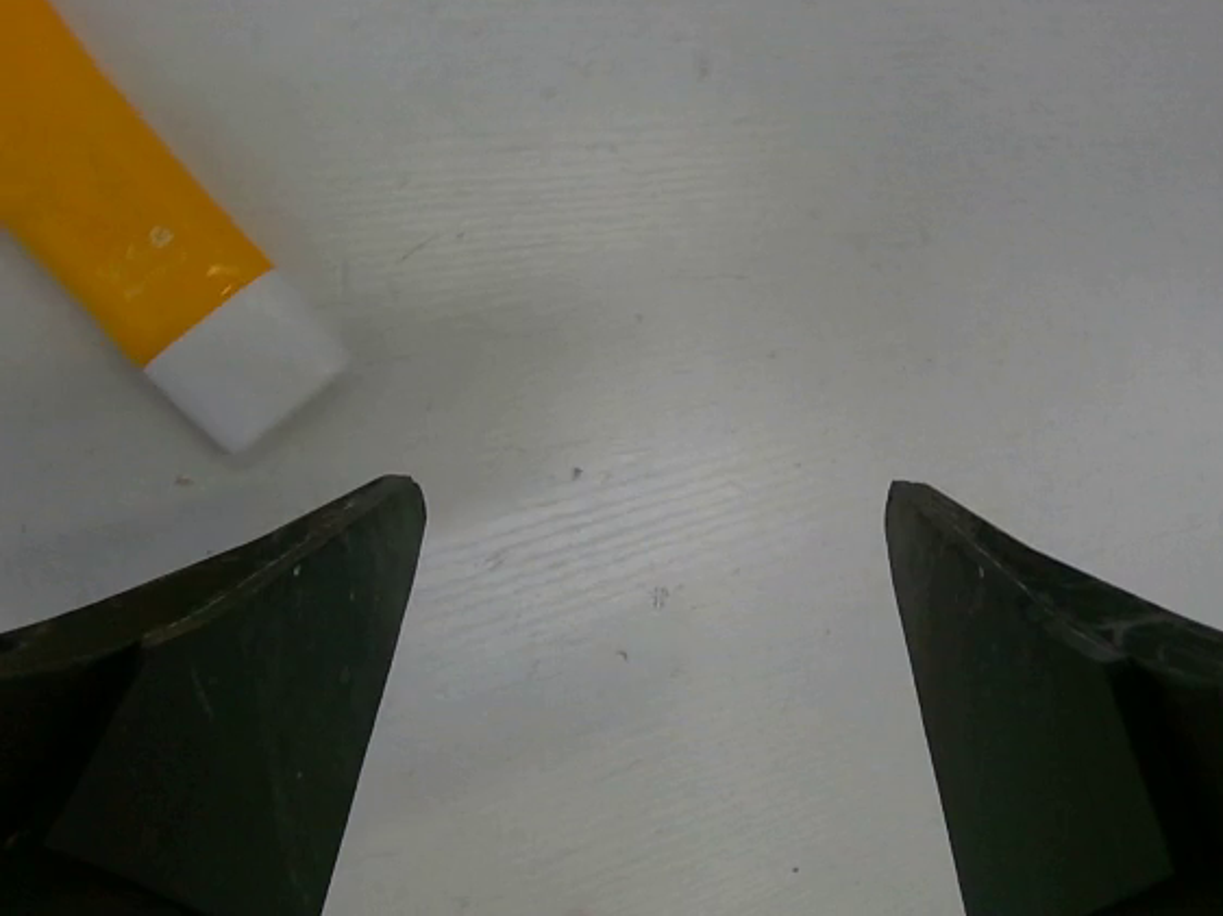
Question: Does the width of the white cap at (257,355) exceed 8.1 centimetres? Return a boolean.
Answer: false

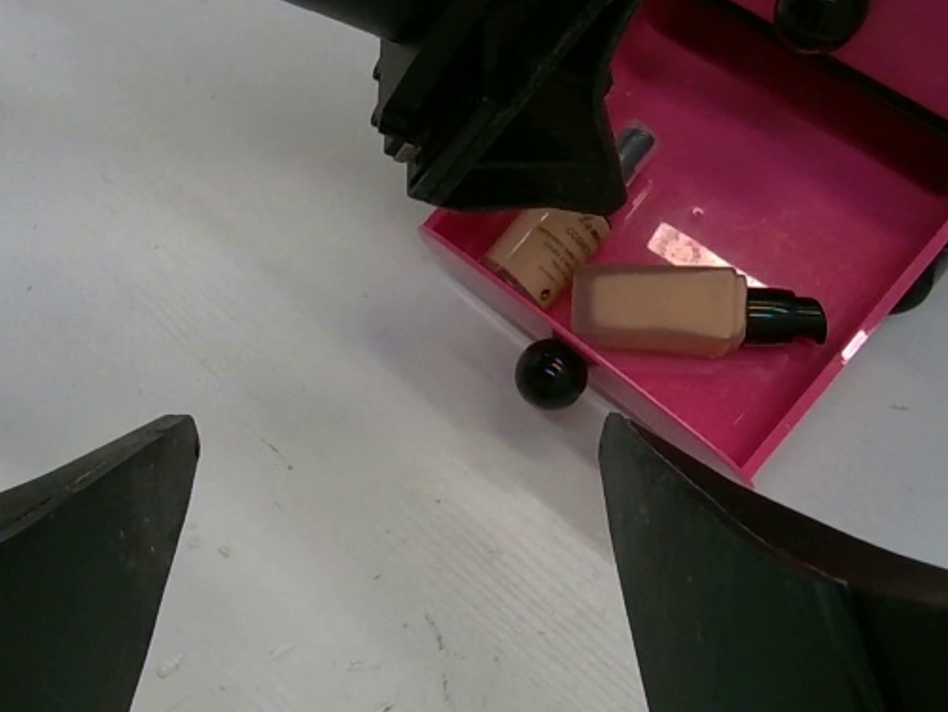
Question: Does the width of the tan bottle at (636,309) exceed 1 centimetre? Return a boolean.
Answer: true

